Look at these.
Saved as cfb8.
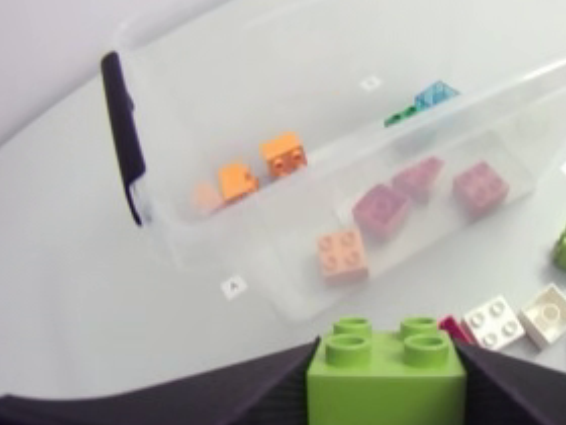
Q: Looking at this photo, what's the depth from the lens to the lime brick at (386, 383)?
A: 8.6 centimetres
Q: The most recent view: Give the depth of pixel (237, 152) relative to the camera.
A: 36.5 centimetres
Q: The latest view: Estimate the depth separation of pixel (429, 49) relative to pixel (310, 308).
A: 7.2 centimetres
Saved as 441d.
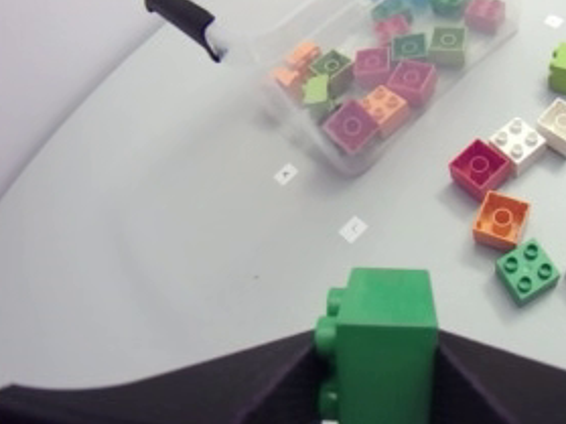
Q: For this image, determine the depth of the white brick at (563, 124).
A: 29.4 centimetres
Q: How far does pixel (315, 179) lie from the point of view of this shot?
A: 37.9 centimetres
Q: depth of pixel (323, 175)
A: 37.7 centimetres
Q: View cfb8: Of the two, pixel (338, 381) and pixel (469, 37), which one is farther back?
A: Pixel (469, 37)
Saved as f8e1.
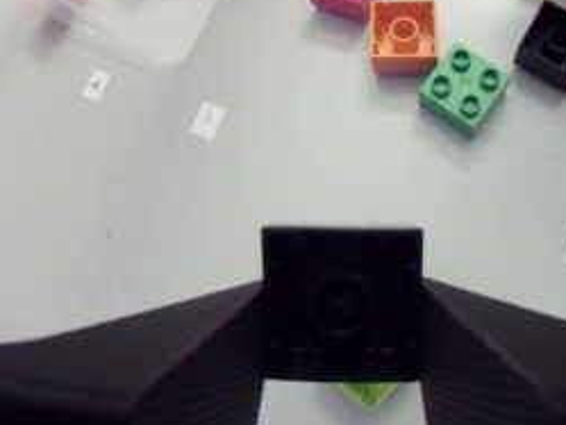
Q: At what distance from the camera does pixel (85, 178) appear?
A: 28.7 centimetres
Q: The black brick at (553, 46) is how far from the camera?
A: 20.3 centimetres
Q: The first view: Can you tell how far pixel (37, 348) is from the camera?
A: 36.2 centimetres
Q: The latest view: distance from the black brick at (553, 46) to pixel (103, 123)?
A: 24.7 centimetres
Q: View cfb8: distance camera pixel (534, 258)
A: 30.1 centimetres
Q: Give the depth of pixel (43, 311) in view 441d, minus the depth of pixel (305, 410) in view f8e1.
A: 21.8 centimetres
